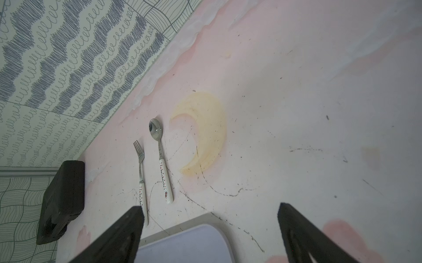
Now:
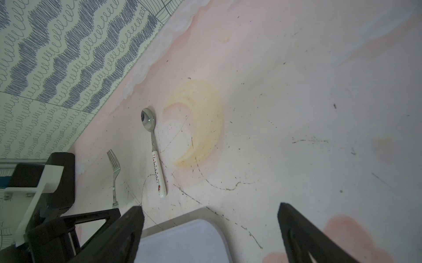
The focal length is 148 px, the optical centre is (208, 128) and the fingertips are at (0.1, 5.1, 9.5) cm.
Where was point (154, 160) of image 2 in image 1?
[161, 168]
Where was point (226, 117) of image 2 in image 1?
[228, 127]
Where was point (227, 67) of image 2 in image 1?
[229, 81]
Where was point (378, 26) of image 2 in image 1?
[366, 44]
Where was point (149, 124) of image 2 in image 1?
[157, 134]
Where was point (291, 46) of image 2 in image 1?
[287, 62]
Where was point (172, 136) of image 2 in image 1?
[178, 145]
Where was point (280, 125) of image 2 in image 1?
[277, 134]
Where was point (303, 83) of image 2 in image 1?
[298, 96]
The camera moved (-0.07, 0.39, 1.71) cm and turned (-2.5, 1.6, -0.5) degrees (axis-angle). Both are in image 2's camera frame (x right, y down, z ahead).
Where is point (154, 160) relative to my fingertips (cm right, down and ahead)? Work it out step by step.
Same point in image 1: (161, 168)
Lens distortion: small
Without the rotation = (161, 168) rotated by (2.5, -1.6, 0.5) degrees = (157, 161)
Parallax in x = 157 - 154 = 3 px, too small to triangulate
Estimated depth ≈ 27.9 cm
Right of the camera ≈ -10.3 cm
Down from the camera ≈ 5.6 cm
From the fingertips = (right, down, depth) - fingertips = (-10.3, 5.6, 27.9) - (0.1, 5.1, 9.5) = (-10.4, 0.5, 18.4) cm
Between the fingers? no
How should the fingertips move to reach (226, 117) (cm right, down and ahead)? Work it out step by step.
Same point in image 1: (228, 127)
Lens distortion: small
Without the rotation = (228, 127) rotated by (2.5, -1.6, 0.5) degrees = (224, 121)
Parallax in y = 121 - 117 = 4 px, too small to triangulate
Estimated depth ≈ 22.0 cm
Right of the camera ≈ 2.5 cm
Down from the camera ≈ -1.6 cm
From the fingertips = (right, down, depth) - fingertips = (2.5, -1.6, 22.0) - (0.1, 5.1, 9.5) = (2.4, -6.7, 12.5) cm
Between the fingers? no
